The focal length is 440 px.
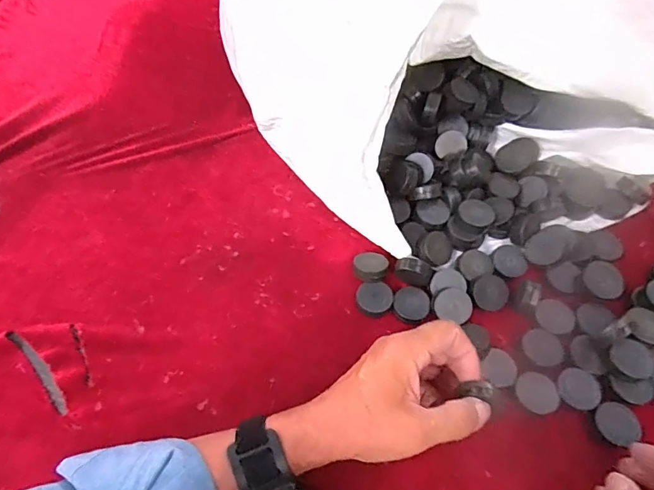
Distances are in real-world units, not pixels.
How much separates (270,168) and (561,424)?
0.359m

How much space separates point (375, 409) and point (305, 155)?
0.257 meters

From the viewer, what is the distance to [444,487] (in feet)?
1.119

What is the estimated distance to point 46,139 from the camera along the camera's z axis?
498 mm

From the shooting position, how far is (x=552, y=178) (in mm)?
496

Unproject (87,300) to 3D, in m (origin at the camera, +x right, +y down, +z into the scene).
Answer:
(-0.229, 0.053, 0.395)

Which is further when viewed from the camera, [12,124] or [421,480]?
[12,124]

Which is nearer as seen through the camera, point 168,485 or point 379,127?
point 168,485

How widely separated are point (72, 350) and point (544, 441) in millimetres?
399

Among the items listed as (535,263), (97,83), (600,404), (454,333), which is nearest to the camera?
(454,333)

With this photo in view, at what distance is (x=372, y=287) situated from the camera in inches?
16.01

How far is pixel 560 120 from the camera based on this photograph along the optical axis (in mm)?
483

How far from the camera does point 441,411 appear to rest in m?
0.291

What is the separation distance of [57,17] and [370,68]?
49.9cm

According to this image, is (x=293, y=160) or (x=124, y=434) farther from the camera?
(x=293, y=160)

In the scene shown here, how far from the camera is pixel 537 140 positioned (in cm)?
49.2

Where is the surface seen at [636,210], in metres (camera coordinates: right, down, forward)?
(0.314, -0.036, 0.482)

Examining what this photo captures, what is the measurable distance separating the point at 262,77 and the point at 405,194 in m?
0.194

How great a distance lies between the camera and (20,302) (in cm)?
40.5

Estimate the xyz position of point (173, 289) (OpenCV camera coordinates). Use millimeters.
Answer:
(-148, 43, 407)

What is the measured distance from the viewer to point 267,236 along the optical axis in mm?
445

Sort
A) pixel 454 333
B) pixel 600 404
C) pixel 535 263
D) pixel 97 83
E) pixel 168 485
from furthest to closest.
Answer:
pixel 97 83
pixel 535 263
pixel 600 404
pixel 454 333
pixel 168 485

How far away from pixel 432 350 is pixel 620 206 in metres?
0.301
